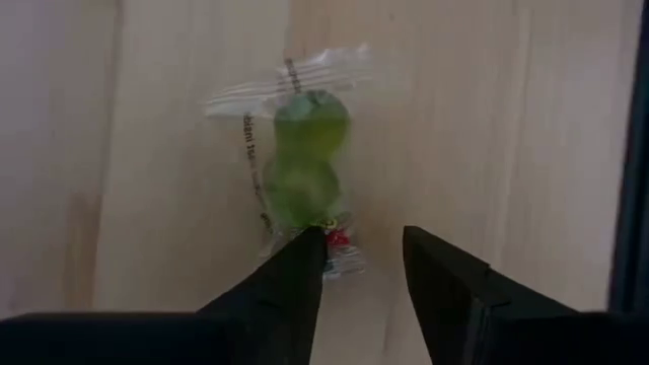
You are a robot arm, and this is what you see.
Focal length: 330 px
The camera sees the spot at <159, 37> at a depth of 0.08 metres.
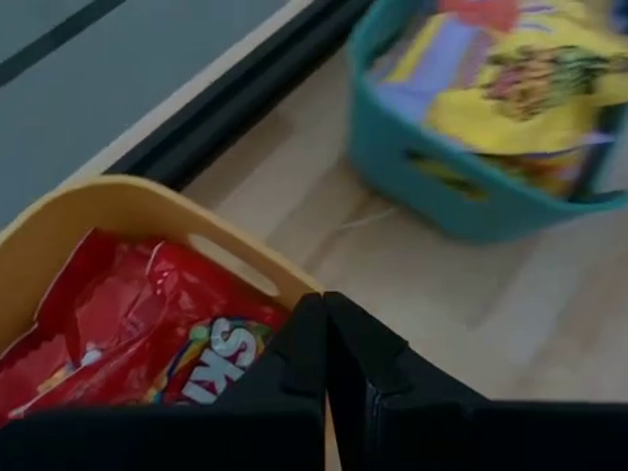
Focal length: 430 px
The camera sees the spot at <278, 340> at a depth of 0.08 metres.
